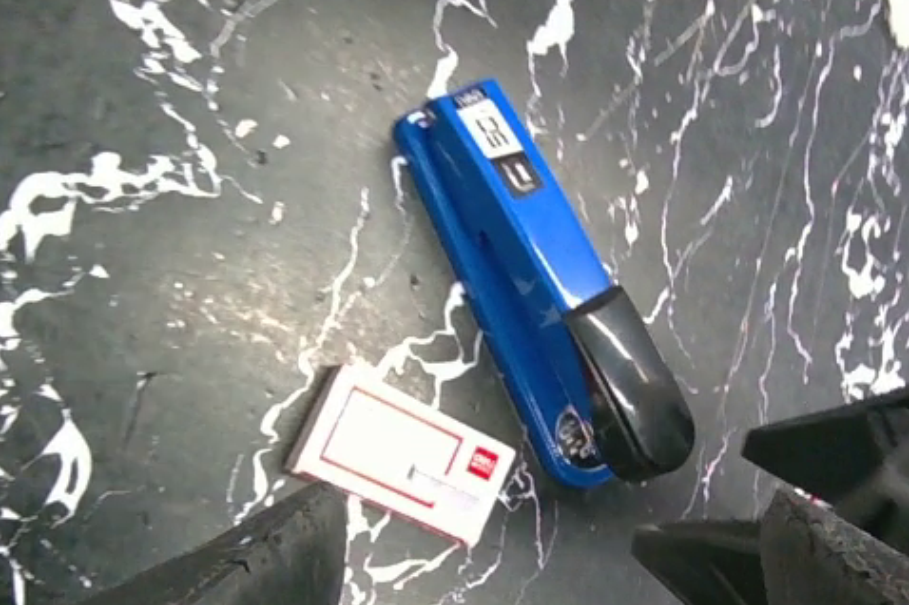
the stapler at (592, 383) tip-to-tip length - 5.5 in
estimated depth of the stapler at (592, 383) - 10.6 in
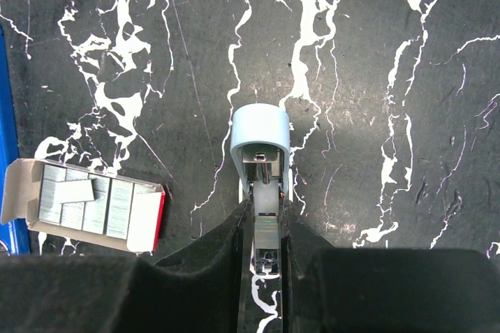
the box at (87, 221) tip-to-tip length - 3.2 in
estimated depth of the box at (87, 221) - 6.9 in
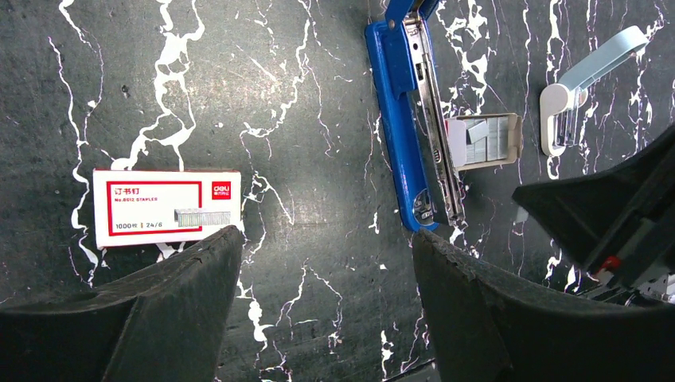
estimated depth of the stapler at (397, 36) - 8.2 in
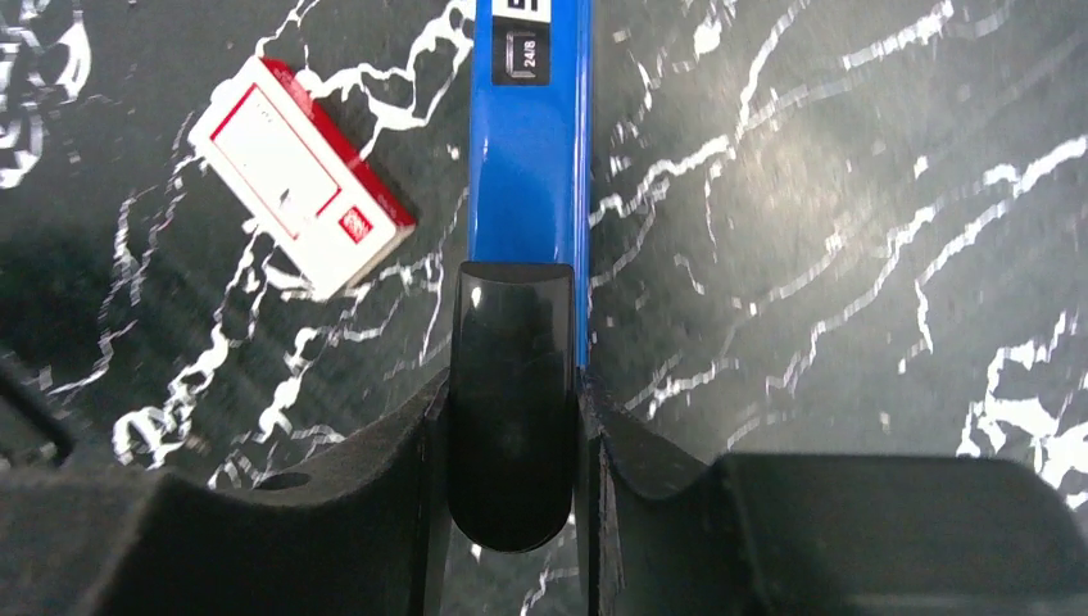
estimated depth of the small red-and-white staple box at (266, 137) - 6.8 in
